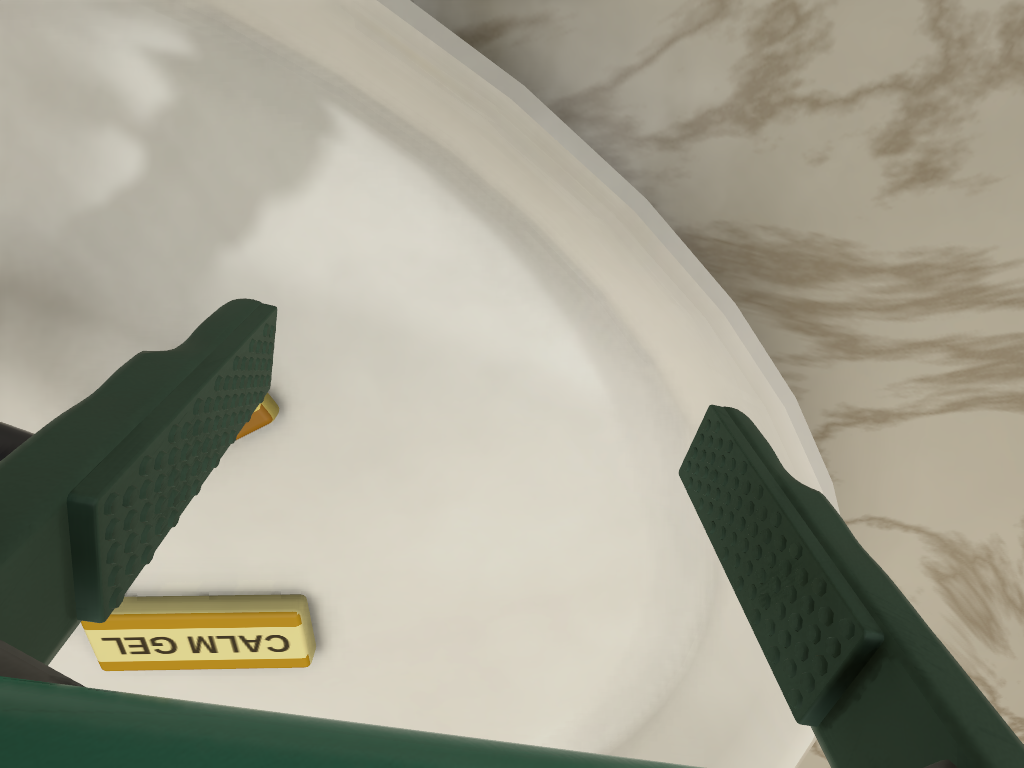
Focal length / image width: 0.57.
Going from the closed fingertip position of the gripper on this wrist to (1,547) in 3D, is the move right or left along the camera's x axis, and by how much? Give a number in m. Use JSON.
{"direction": "left", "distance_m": 0.049}

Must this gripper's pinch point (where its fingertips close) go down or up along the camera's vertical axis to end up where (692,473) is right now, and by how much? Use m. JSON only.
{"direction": "down", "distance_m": 0.019}

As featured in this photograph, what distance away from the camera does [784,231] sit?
28.4 centimetres

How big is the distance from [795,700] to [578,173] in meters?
0.15

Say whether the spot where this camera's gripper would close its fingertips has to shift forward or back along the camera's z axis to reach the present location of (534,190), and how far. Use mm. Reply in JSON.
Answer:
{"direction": "forward", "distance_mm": 71}

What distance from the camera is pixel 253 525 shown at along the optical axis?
1.119 feet

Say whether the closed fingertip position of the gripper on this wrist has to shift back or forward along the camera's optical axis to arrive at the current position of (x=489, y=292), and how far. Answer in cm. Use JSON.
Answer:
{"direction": "forward", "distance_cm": 13.6}

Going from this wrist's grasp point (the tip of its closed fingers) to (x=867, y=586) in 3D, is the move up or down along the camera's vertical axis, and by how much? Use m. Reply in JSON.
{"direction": "down", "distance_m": 0.029}

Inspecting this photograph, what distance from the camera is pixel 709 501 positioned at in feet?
0.46

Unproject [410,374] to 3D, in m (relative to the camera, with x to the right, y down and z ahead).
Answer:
(-0.051, -0.005, 0.301)

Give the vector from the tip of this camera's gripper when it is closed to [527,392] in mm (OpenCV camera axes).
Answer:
(12, 1, 161)

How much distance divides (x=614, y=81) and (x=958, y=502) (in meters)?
0.32

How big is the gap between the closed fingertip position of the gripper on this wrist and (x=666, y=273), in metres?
0.09

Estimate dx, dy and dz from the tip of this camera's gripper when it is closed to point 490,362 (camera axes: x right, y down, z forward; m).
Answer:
(-0.006, -0.014, 0.153)

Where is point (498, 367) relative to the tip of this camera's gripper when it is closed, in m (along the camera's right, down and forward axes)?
(-0.003, -0.011, 0.154)

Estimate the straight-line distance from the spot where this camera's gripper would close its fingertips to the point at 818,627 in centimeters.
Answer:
8.2

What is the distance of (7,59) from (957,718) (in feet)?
1.12

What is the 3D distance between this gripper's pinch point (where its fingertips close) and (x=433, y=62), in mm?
100

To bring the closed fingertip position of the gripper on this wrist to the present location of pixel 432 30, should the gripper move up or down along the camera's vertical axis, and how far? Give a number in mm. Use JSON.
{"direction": "up", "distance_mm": 102}

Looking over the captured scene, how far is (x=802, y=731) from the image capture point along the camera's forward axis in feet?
1.05
